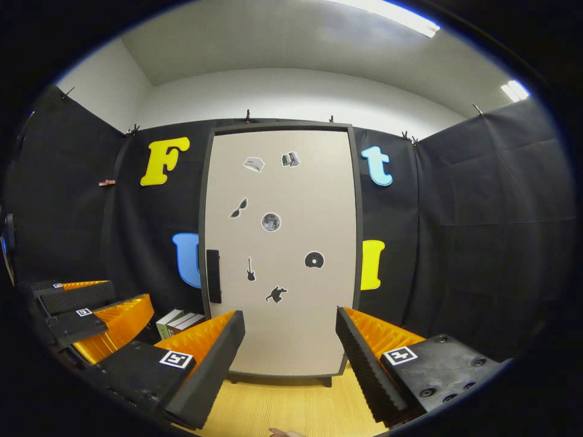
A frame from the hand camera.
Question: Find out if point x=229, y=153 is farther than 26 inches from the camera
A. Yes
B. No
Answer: B

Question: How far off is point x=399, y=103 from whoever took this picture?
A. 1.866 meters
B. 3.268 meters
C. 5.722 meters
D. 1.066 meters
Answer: D

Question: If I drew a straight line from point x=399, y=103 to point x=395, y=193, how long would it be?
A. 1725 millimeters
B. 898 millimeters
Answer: B

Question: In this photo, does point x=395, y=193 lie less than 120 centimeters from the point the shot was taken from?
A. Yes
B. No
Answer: A

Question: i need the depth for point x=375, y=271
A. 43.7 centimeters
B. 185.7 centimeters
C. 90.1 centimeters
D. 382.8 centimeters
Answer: C

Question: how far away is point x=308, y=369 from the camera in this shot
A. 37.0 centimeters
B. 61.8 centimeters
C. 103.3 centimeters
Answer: A

